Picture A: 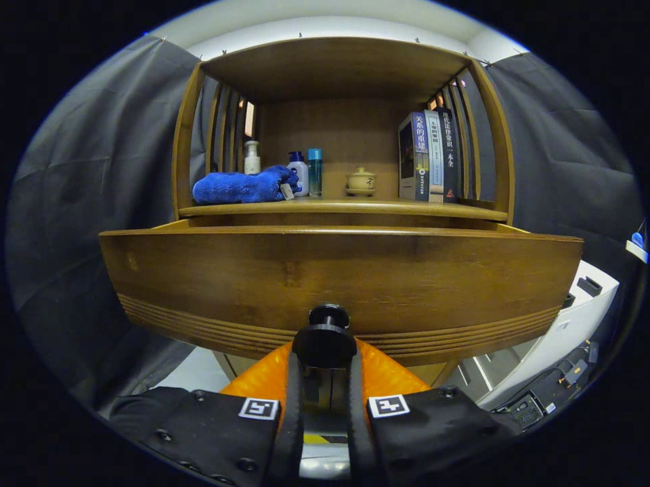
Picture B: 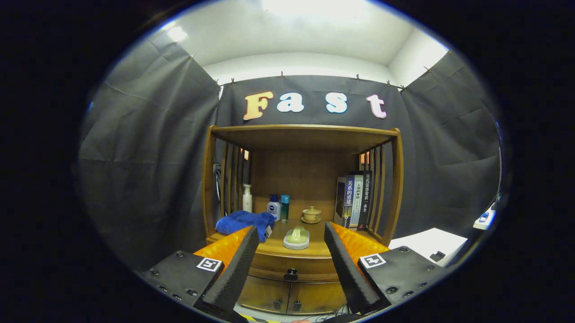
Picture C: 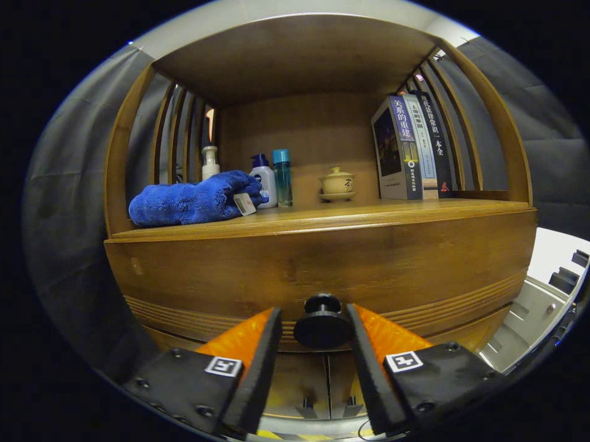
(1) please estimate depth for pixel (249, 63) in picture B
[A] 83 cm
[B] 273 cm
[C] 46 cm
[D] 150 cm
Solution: [D]
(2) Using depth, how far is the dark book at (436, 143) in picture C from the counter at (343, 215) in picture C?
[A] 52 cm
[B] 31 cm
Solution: [B]
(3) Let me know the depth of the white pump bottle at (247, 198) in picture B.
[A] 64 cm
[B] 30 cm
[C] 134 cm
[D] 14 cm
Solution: [A]
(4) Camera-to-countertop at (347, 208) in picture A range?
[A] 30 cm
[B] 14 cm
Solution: [A]
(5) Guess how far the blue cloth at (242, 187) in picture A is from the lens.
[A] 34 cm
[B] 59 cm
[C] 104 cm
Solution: [A]
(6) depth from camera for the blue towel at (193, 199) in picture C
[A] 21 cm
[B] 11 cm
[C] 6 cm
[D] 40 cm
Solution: [A]
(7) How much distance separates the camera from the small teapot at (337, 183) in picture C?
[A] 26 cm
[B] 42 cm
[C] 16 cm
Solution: [B]
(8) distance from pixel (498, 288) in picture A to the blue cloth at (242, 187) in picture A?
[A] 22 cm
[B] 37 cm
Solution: [B]
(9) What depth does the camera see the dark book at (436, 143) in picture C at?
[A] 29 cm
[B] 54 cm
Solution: [A]
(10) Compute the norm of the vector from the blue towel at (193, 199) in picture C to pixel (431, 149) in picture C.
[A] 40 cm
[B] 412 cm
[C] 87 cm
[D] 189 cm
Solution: [A]
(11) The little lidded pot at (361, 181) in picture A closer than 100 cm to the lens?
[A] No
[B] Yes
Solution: [B]
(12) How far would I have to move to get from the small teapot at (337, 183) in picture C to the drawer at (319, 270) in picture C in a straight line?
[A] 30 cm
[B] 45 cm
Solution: [A]
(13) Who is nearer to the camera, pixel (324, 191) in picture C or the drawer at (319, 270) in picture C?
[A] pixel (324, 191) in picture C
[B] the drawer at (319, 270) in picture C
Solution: [B]
